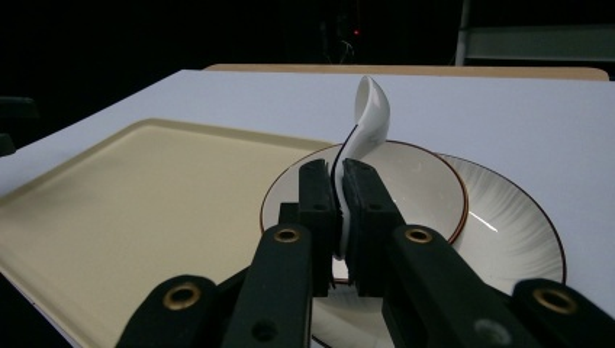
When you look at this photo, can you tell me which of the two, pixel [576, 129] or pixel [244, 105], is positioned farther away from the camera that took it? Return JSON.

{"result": "pixel [244, 105]"}

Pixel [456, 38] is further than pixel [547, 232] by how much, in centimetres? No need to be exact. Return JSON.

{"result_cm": 138}

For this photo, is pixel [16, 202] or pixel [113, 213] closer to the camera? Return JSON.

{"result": "pixel [113, 213]"}

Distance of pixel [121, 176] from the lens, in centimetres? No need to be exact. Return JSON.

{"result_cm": 40}

